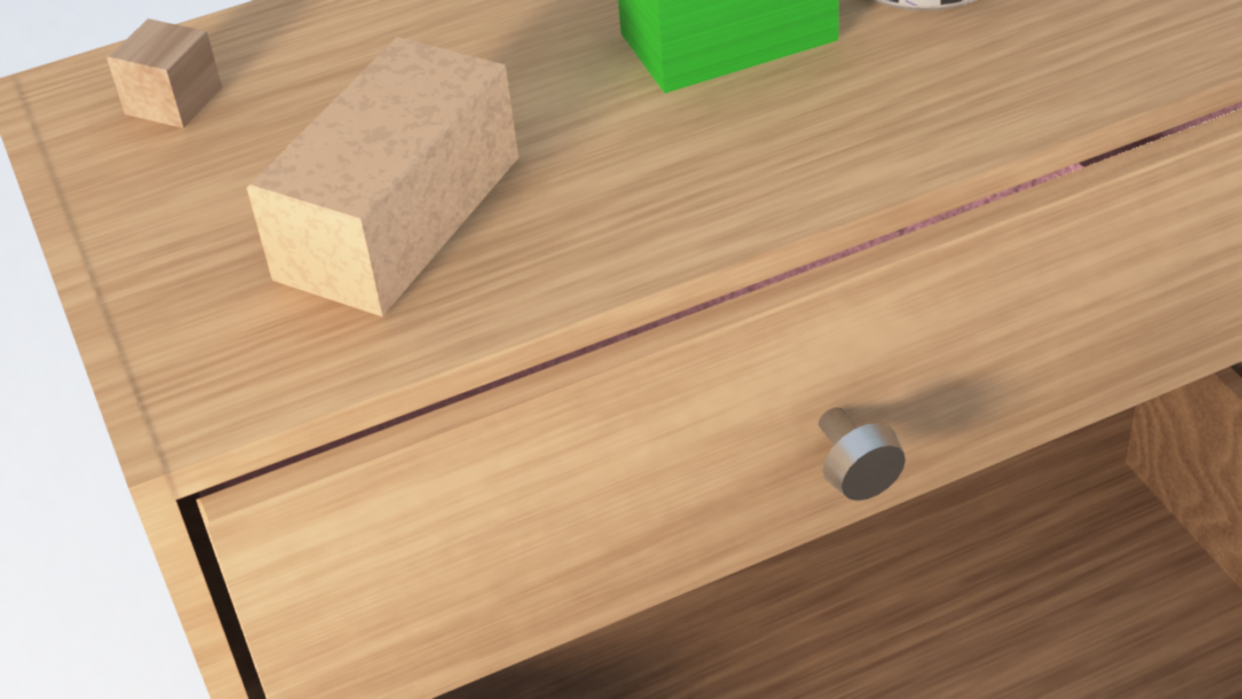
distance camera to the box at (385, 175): 55.7 centimetres.
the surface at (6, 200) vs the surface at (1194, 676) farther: The surface at (6, 200).
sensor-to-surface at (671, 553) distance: 63.5 centimetres.
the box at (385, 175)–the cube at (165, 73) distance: 11.9 centimetres.
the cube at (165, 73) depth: 63.0 centimetres.
